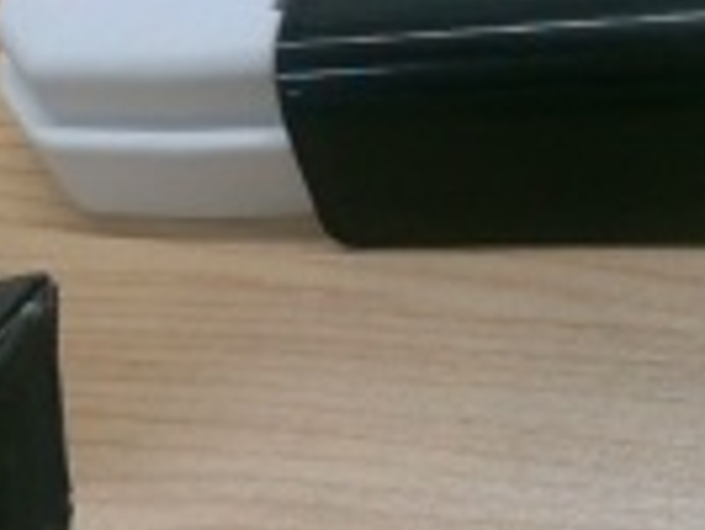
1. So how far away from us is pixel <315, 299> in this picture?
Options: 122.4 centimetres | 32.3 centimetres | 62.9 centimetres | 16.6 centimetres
16.6 centimetres
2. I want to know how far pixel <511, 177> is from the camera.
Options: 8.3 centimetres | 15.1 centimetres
15.1 centimetres
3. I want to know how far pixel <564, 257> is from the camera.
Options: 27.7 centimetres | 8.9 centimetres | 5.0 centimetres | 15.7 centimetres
15.7 centimetres
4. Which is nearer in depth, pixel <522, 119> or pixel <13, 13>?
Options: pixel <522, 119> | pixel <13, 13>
pixel <522, 119>
